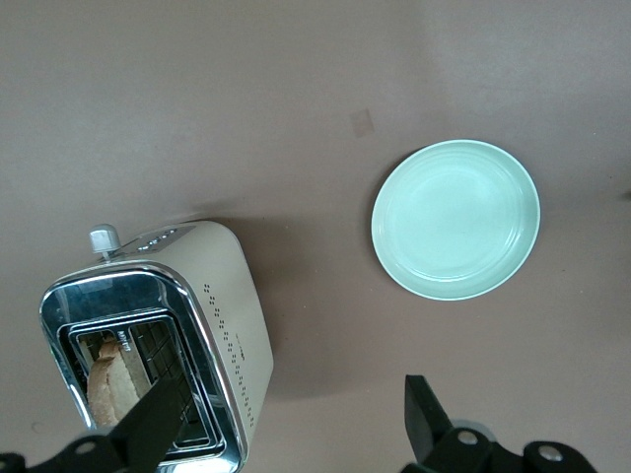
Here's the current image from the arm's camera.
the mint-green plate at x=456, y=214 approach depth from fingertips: 316 mm
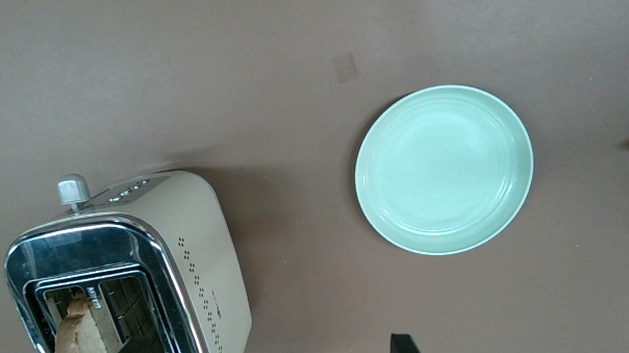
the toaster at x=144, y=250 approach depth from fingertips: 164 mm
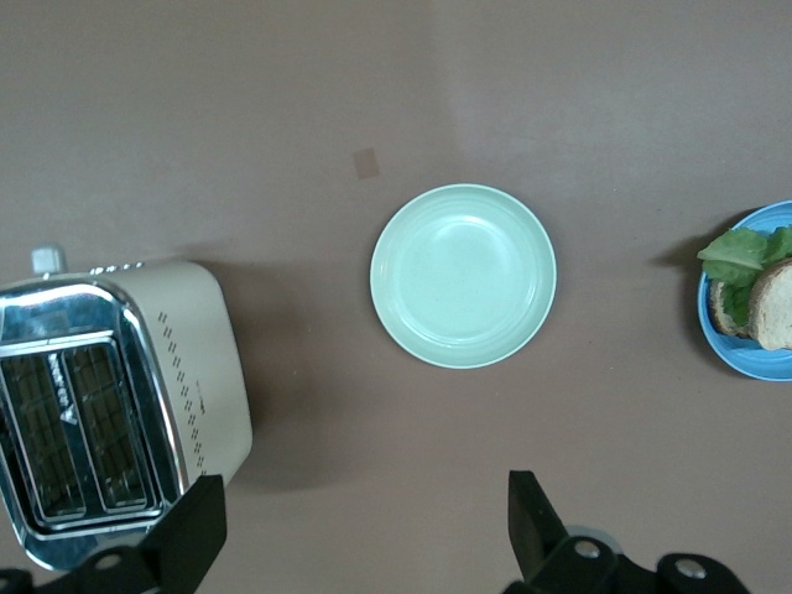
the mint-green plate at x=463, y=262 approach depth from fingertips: 374 mm
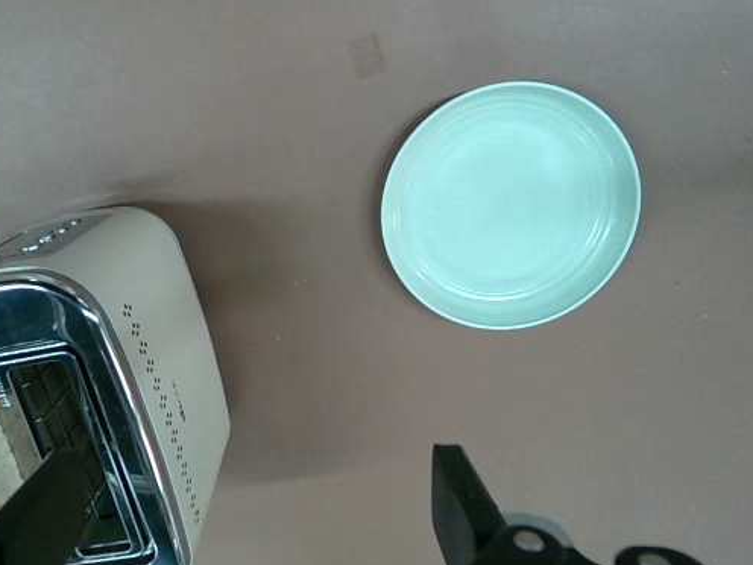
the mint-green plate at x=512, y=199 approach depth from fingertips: 316 mm
